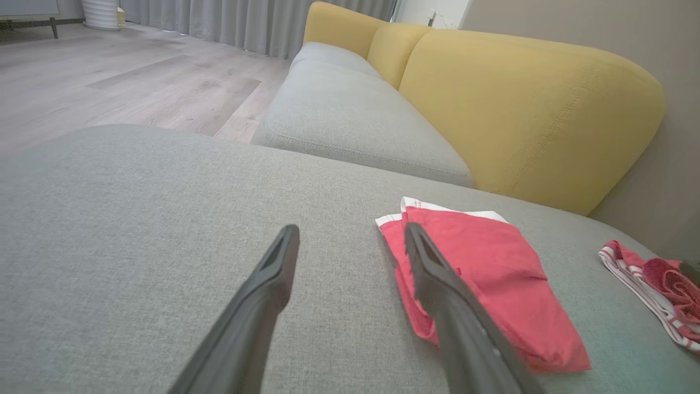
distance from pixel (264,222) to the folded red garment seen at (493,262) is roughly 22 cm
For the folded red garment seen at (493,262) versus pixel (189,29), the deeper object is pixel (189,29).
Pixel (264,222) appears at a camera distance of 26 cm.
